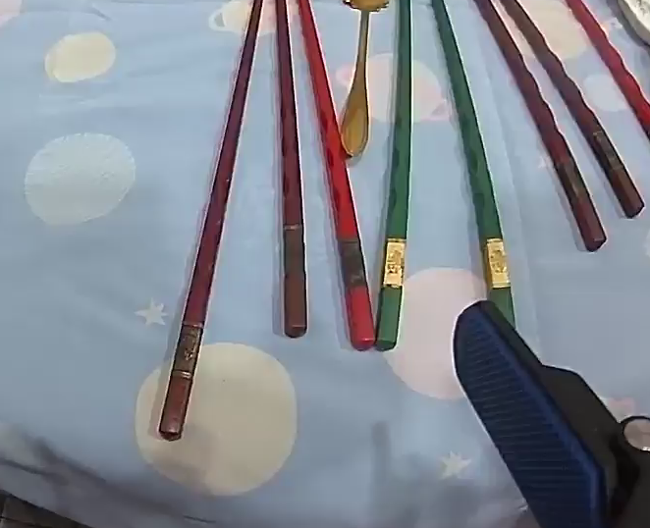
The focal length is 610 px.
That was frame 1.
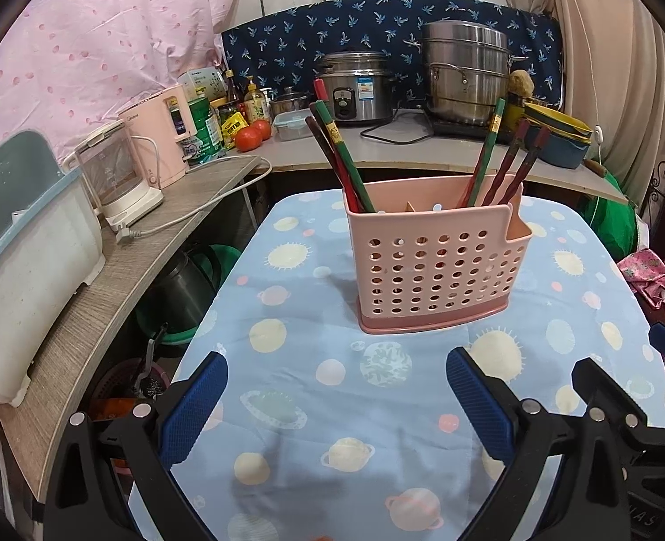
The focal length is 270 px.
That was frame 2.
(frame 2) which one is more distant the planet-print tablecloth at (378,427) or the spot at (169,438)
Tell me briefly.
the planet-print tablecloth at (378,427)

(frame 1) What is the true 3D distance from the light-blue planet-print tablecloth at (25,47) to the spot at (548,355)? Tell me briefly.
Around 274 mm, point to point.

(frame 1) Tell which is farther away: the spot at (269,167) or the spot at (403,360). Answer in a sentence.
My answer is the spot at (269,167).

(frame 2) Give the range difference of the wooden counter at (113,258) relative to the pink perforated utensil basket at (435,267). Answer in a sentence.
The wooden counter at (113,258) is farther by 140 mm.

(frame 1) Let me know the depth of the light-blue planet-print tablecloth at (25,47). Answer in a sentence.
The camera is 260 mm from the light-blue planet-print tablecloth at (25,47).

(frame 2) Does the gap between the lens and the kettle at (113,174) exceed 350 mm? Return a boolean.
True

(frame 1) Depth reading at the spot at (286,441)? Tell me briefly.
Looks like 190 mm.

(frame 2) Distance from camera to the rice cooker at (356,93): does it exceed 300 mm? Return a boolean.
True

